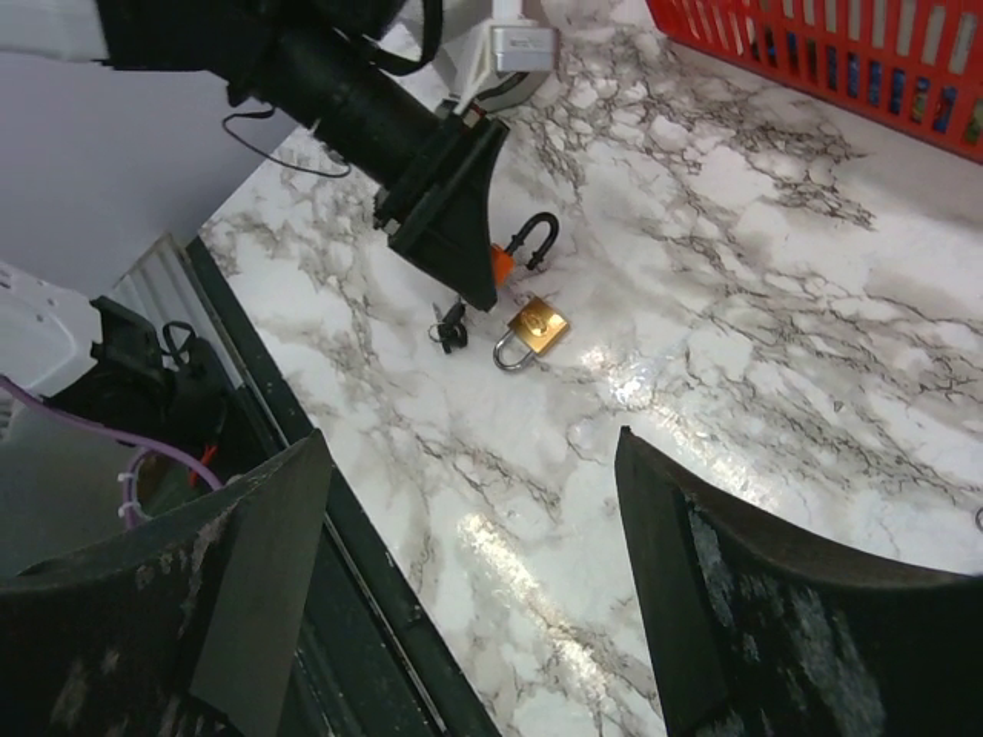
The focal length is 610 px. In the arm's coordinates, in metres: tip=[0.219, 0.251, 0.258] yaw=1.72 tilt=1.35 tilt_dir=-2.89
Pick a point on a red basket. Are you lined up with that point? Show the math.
Red basket: pixel (899, 62)
Spot straight below the gripper: (656, 573)
Offset right in the image ~ 0.180 m
Offset up in the image ~ 0.251 m
Image right, in the arm's axes = (cos(yaw), sin(yaw)) = (cos(1.72), sin(1.72)) = (-0.149, 0.989)
Image up, in the arm's axes = (-sin(yaw), cos(yaw)) = (-0.989, -0.149)
Move = offset right * image right + offset up * image up = 0.180 * (-0.149, 0.989) + 0.251 * (-0.989, -0.149) = (-0.275, 0.141) m
New position = tip + move = (0.219, 0.251) + (-0.275, 0.141) = (-0.056, 0.392) m
Length of the move = sqrt((-0.275)**2 + 0.141**2) = 0.309 m
Lined up (within 0.02 m)? 0.309 >= 0.02, so no
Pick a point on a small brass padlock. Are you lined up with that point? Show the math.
Small brass padlock: pixel (538, 326)
Spot straight below the gripper: (656, 573)
Offset right in the image ~ -0.060 m
Offset up in the image ~ 0.172 m
Image right, in the arm's axes = (cos(yaw), sin(yaw)) = (cos(1.72), sin(1.72)) = (-0.149, 0.989)
Image up, in the arm's axes = (-sin(yaw), cos(yaw)) = (-0.989, -0.149)
Move = offset right * image right + offset up * image up = -0.060 * (-0.149, 0.989) + 0.172 * (-0.989, -0.149) = (-0.161, -0.085) m
New position = tip + move = (0.219, 0.251) + (-0.161, -0.085) = (0.058, 0.166) m
Length of the move = sqrt((-0.161)**2 + (-0.085)**2) = 0.182 m
Lined up (within 0.02 m)? 0.182 >= 0.02, so no
